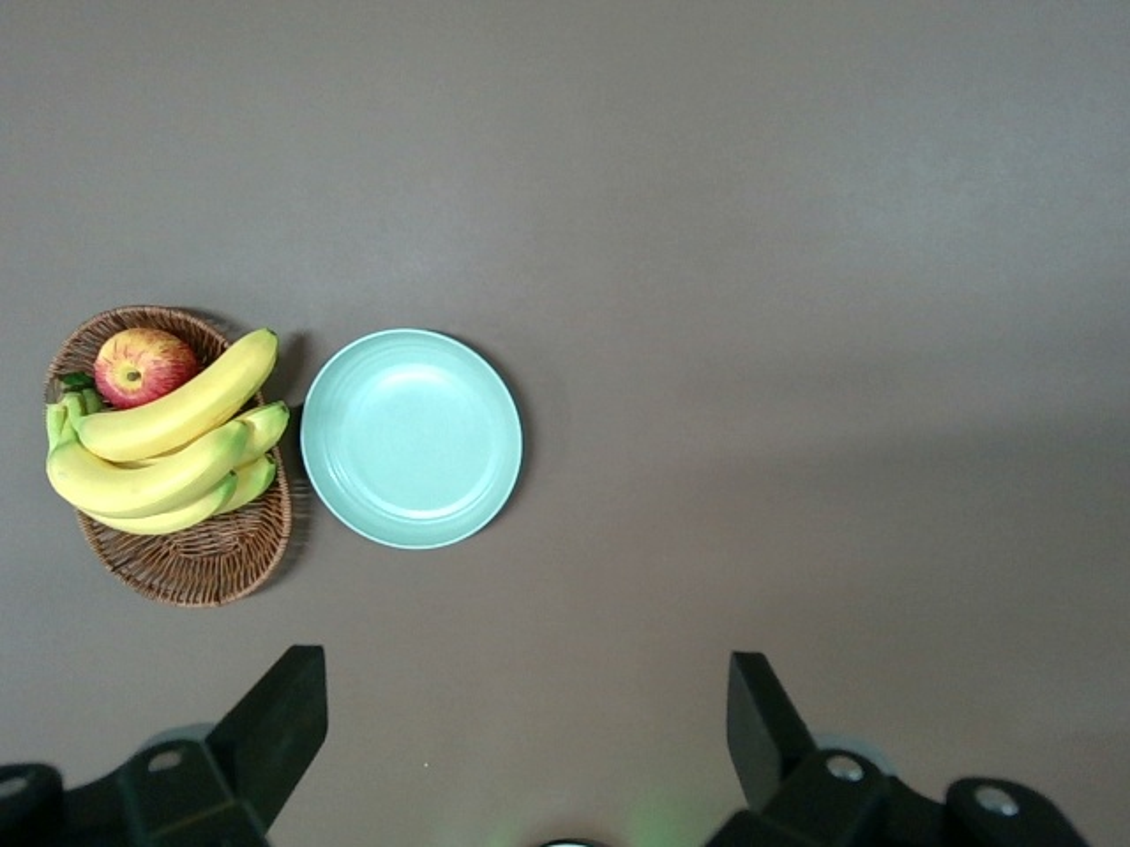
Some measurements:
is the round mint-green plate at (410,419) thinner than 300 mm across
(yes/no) yes
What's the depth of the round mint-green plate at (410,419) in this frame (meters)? 0.621 m
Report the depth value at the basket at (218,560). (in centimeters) 64.6 cm
